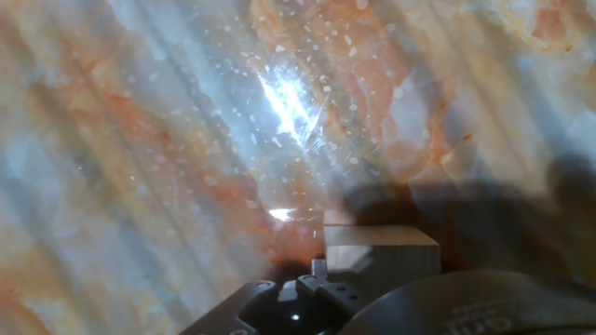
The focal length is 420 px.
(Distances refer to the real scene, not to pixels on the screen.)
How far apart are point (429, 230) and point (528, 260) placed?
0.06m

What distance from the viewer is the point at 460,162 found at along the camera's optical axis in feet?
0.76

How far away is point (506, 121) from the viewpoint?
229 millimetres

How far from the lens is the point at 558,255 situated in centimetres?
23.2

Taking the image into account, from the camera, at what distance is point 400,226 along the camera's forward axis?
21.1cm

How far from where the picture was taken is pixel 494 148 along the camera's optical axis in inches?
9.04

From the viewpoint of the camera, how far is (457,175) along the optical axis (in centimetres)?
23.1

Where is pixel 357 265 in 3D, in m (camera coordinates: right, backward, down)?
(0.021, -0.163, 0.037)

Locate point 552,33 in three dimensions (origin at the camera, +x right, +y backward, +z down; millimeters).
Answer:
(133, -226, -73)

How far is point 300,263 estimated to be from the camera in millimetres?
235

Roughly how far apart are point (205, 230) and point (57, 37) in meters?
0.13

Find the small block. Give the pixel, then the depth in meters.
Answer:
(380,253), 0.162 meters

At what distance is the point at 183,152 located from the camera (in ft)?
0.77

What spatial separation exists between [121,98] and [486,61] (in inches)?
7.85

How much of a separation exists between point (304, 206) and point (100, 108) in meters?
0.12
